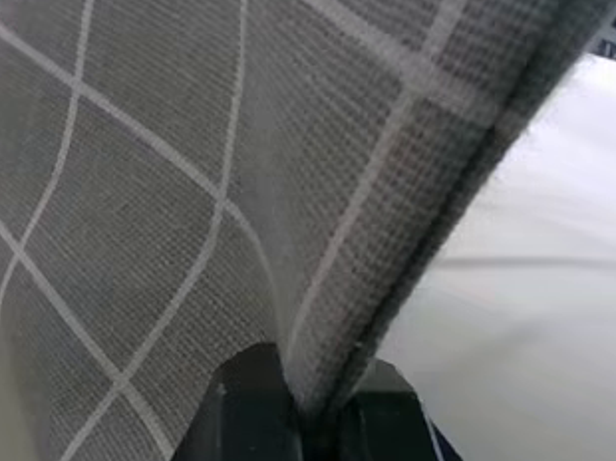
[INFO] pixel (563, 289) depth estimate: 28 cm
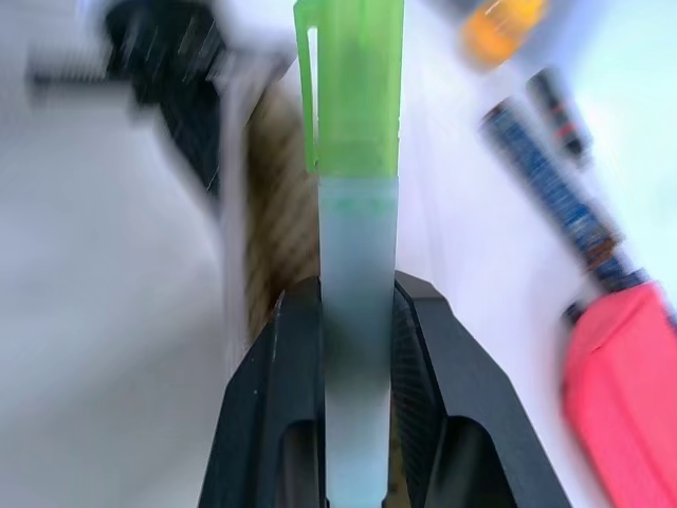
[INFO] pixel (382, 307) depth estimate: 8 cm
